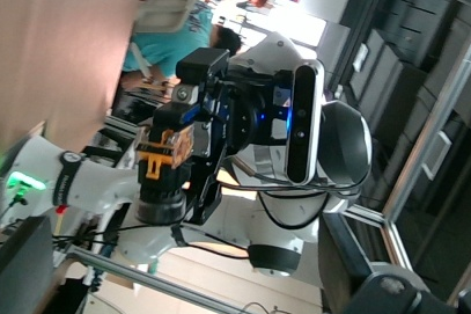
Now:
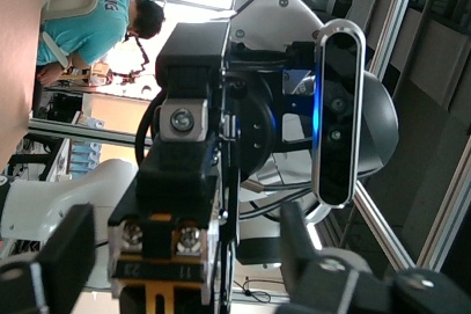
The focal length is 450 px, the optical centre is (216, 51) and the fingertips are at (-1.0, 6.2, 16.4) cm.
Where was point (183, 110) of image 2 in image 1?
[184, 89]
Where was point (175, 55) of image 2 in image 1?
[186, 62]
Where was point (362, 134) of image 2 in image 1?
[334, 151]
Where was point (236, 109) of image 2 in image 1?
[231, 105]
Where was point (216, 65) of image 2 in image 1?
[206, 70]
